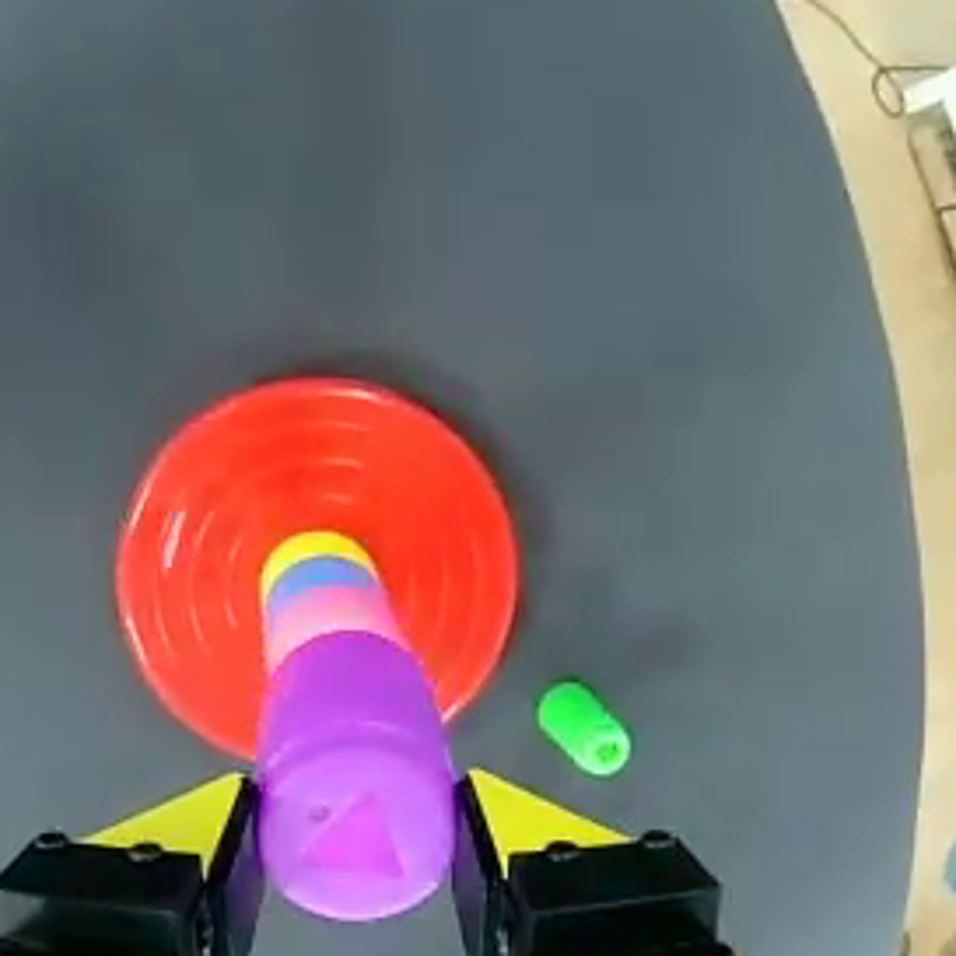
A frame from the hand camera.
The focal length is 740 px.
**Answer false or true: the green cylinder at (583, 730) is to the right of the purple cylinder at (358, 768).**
True.

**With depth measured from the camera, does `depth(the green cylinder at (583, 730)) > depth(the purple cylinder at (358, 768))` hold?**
Yes.

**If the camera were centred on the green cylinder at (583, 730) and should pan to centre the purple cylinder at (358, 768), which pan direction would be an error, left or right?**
Right.

